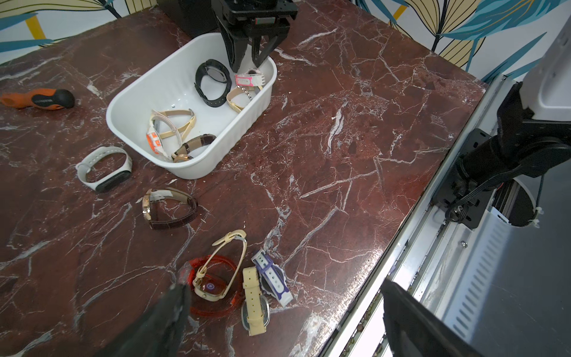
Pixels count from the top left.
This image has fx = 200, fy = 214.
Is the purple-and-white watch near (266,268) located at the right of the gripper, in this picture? No.
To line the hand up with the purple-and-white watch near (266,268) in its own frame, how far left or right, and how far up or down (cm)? Left 2.1 cm and down 10.5 cm.
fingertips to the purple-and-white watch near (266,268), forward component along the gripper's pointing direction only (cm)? 10.0 cm.
